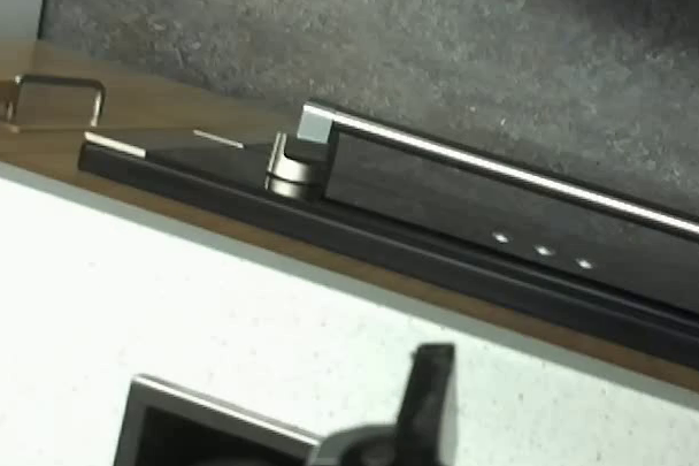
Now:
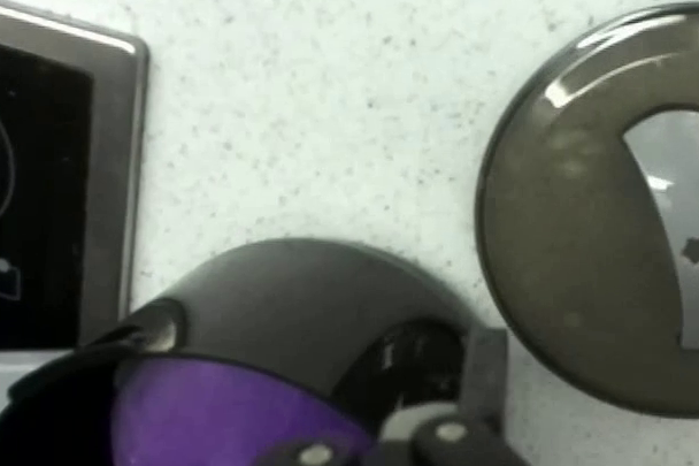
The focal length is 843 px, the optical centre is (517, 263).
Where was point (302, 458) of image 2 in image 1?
on the gripper
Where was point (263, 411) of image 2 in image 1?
out of view
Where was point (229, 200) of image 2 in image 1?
out of view
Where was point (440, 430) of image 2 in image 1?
on the gripper
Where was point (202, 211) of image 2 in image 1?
out of view
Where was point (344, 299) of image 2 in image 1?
out of view
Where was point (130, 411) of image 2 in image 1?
out of view
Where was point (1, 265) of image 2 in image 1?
out of view
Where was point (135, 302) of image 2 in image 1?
out of view
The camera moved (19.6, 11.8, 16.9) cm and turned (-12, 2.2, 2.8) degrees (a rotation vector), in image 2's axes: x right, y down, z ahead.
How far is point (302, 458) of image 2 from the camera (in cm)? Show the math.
Match in image 1: it moves with the camera, so can't triangulate
Depth by eye ≈ 11.3 cm
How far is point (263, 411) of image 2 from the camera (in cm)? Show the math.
Match in image 1: out of view, so can't triangulate
Depth by eye ≈ 18.6 cm
